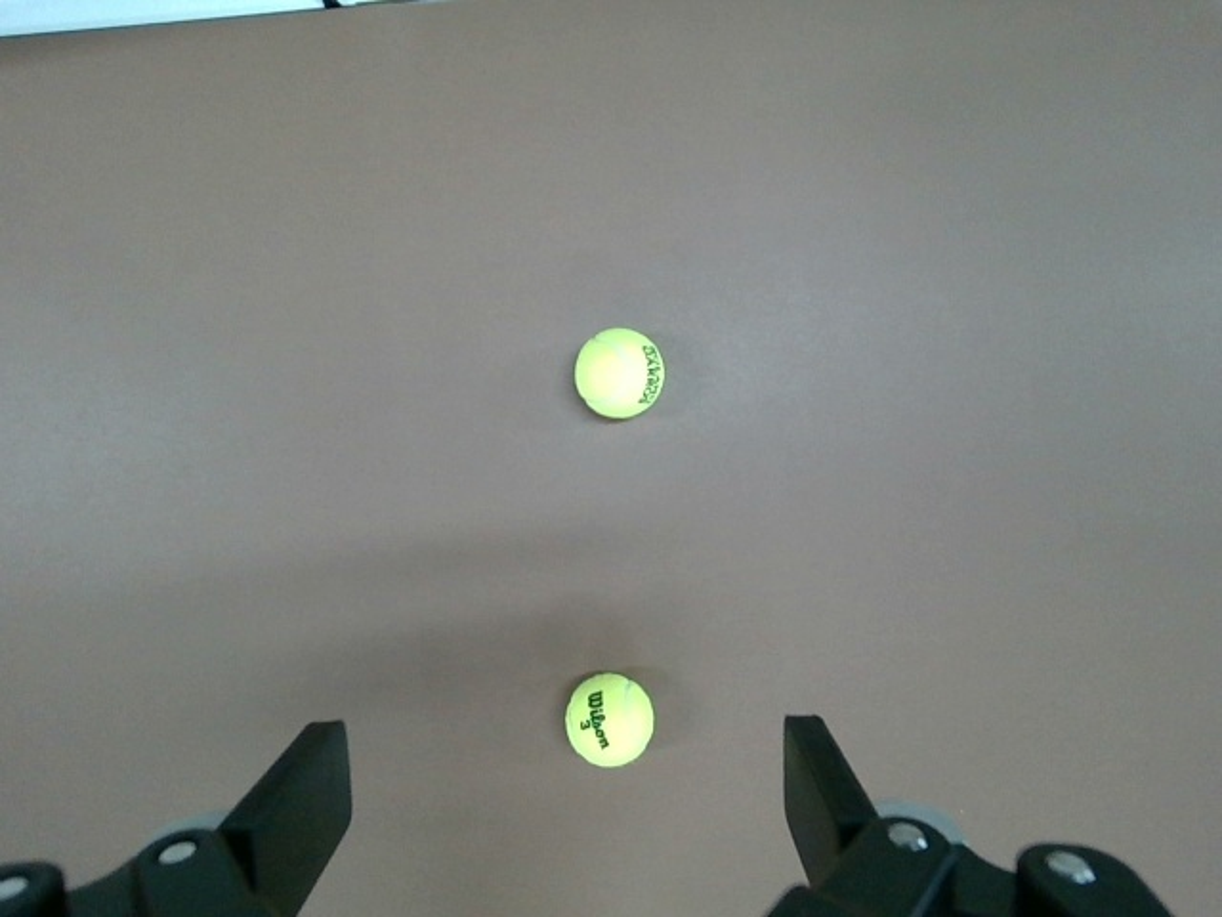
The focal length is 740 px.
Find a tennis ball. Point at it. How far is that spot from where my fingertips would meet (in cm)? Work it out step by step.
Where the fingertips would meet: at (566, 730), depth ≈ 16.4 cm
Tennis ball: at (621, 373), depth ≈ 53.3 cm
Forward = object depth - fingertip depth = 53.3 - 16.4 = 36.9 cm
Right of the fingertips ≈ 1.5 cm
Down from the fingertips ≈ -12.3 cm
Distance = √(forward² + right² + down²) = √(36.9² + 1.5² + (-12.3)²) = 38.9 cm
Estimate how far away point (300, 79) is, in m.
0.584
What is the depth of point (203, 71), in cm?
58.4
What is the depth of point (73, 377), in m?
0.591
